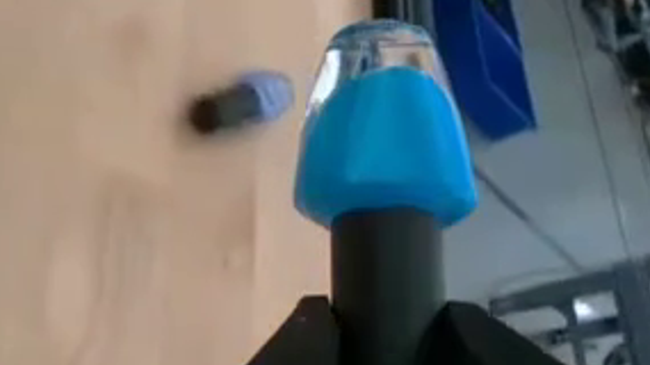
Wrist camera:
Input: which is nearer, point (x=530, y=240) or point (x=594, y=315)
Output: point (x=594, y=315)
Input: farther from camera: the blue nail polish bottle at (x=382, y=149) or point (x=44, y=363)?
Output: point (x=44, y=363)
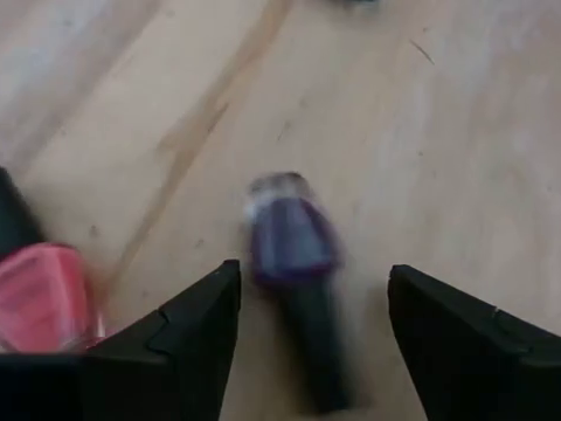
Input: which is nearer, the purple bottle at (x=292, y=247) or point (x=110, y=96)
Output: the purple bottle at (x=292, y=247)
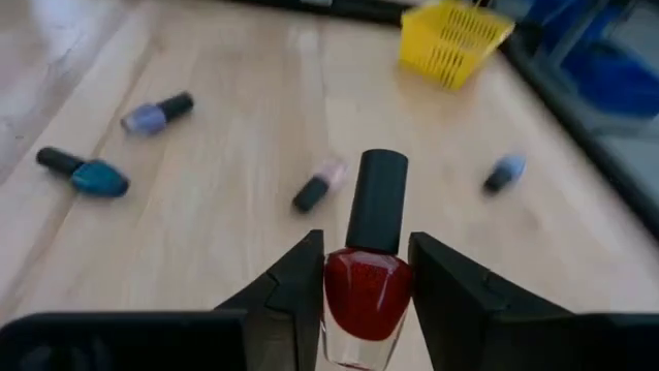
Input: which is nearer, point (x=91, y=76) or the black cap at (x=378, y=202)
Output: the black cap at (x=378, y=202)
